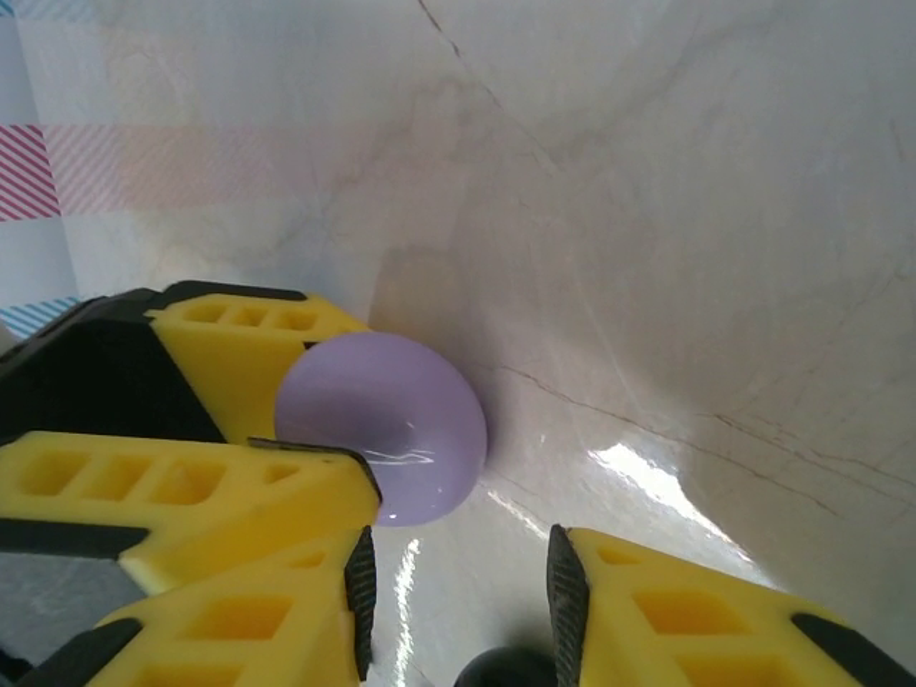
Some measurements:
gripper move toward the lilac earbud (millimetres) = 16 left, 15 up, 28 forward
